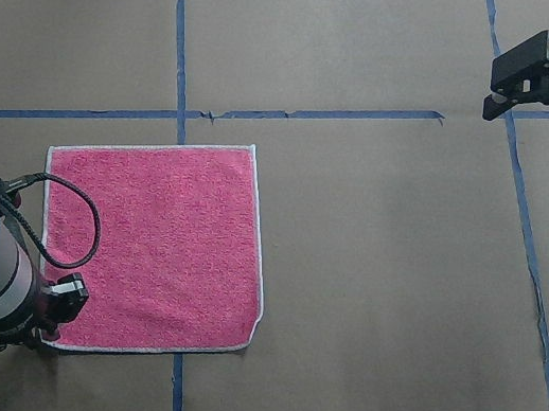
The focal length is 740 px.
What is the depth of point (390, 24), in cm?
94.3
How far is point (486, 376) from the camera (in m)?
0.790
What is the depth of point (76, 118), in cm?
89.7
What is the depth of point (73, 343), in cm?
79.5
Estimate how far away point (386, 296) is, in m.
0.821
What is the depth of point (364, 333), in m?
0.807
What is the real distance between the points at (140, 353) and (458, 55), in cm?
53.9
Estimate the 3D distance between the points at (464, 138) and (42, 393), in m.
0.570
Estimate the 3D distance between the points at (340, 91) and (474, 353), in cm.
34.0
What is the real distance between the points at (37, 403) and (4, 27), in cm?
46.7
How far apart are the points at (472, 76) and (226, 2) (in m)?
0.324
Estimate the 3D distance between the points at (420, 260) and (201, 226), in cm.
24.9
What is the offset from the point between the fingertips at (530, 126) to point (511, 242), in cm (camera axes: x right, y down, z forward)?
6.1, 11.2, 18.5
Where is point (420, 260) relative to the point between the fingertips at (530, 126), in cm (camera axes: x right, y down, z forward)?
-4.5, 13.2, 17.6
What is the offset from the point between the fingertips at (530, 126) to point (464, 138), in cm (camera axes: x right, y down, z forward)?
2.6, -1.0, 23.4
